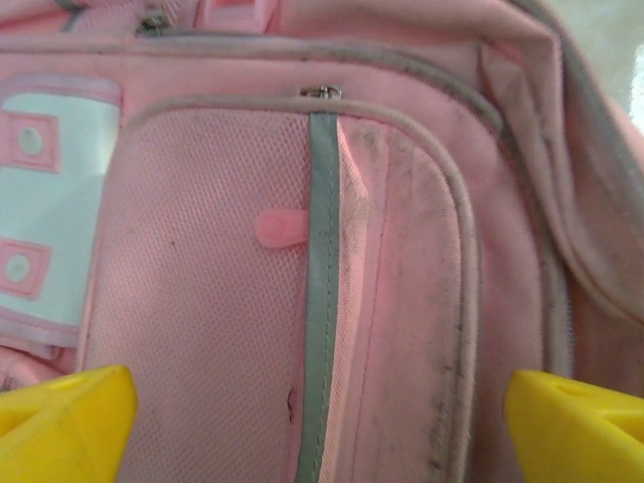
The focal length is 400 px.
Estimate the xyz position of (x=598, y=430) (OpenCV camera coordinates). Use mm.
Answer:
(47, 31, 65)

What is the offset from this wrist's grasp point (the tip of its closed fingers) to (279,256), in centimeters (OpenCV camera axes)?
(-1.3, -3.1, 3.7)

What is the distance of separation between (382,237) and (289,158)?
4.1 centimetres

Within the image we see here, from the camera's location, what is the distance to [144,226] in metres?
0.150

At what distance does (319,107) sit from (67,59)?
13.2cm

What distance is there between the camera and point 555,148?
11.1cm

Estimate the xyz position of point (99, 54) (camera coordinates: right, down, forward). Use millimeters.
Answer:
(-99, -87, 180)

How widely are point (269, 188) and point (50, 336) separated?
121 mm

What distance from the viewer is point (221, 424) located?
13.3cm

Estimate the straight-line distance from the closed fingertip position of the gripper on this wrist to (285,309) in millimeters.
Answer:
39

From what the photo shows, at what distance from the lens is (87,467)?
78 mm

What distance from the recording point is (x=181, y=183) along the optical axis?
0.146m

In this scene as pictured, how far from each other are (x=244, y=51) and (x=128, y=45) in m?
0.060

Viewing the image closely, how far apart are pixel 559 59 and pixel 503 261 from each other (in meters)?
0.058

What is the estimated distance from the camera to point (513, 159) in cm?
12.4

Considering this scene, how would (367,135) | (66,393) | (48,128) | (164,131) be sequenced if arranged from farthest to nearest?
(48,128)
(164,131)
(367,135)
(66,393)

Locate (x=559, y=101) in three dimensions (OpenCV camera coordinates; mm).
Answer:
(68, -40, 109)

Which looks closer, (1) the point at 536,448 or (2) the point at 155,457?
(1) the point at 536,448

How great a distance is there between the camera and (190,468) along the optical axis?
13.6 centimetres

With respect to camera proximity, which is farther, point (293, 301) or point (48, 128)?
point (48, 128)

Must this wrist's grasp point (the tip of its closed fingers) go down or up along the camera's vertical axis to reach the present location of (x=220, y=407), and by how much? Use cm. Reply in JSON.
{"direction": "down", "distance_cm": 2.1}

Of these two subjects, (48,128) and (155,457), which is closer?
(155,457)

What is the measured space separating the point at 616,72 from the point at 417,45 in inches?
3.63

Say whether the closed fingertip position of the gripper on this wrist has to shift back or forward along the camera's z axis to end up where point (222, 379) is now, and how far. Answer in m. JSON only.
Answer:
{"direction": "forward", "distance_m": 0.040}

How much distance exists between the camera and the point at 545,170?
0.373 ft

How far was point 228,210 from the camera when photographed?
0.453ft

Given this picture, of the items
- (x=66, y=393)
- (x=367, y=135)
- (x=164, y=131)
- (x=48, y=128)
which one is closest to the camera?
(x=66, y=393)
